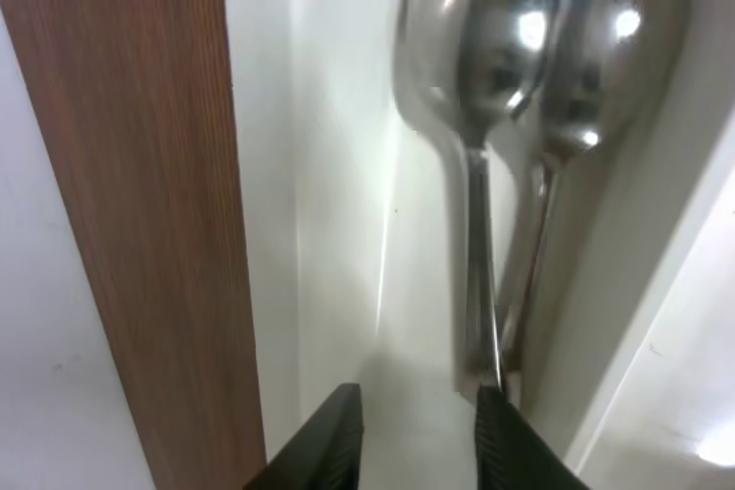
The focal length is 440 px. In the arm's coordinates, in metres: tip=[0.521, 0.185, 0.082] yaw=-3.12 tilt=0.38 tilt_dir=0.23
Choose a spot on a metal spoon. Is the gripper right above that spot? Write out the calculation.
Metal spoon: pixel (478, 164)
Where the gripper would land: (494, 241)
Gap right in the image ≈ -0.007 m
Gap up in the image ≈ 0.028 m
Image right, in the arm's axes = (cos(yaw), sin(yaw)) = (cos(-3.12), sin(-3.12)) = (-1.000, -0.022)
Image up, in the arm's axes = (-sin(yaw), cos(yaw)) = (0.022, -1.000)
Move = gap right × image right + gap up × image up = -0.007 × (-1.000, -0.022) + 0.028 × (0.022, -1.000) = (0.008, -0.028) m
New position = tip + move = (0.521, 0.185) + (0.008, -0.028) = (0.529, 0.157) m
Distance to move = √(0.008² + (-0.028)²) = 0.029 m
Lined up (within 0.02 m)? 0.029 ≥ 0.02, so no
